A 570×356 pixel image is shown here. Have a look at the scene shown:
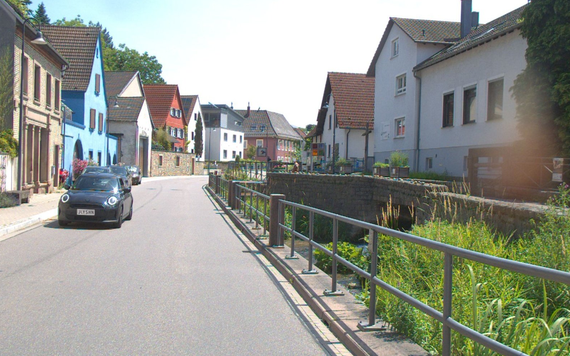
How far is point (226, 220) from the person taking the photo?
66.4 ft

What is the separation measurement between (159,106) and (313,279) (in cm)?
7079

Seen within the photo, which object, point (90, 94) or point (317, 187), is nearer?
point (317, 187)

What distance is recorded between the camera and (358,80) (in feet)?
178

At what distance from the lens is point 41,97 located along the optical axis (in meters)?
28.1

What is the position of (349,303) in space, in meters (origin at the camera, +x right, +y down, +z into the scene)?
(0.78, 1.45, 7.05)

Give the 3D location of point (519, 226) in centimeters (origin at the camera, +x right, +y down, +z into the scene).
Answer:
(448, 87, 1117)

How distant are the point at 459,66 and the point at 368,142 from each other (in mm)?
13725

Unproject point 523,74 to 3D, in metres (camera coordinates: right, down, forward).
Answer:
(9.02, -3.74, 22.18)

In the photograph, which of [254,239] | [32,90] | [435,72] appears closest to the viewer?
[254,239]

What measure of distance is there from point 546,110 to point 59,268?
18.0 metres

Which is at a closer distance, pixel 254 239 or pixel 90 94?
pixel 254 239

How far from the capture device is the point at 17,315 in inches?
251

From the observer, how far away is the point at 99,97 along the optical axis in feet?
156

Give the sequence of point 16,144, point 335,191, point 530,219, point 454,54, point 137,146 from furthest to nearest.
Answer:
point 137,146 > point 454,54 > point 16,144 > point 335,191 > point 530,219

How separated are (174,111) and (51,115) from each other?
48689 mm

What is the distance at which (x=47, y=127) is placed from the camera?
2977 cm

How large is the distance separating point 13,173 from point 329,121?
36.8 meters

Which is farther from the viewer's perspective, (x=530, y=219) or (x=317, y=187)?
(x=317, y=187)

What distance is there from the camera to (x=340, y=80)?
2119 inches

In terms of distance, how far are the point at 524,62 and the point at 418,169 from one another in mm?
12064

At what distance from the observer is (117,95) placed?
62292mm

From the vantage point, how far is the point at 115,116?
5867 cm
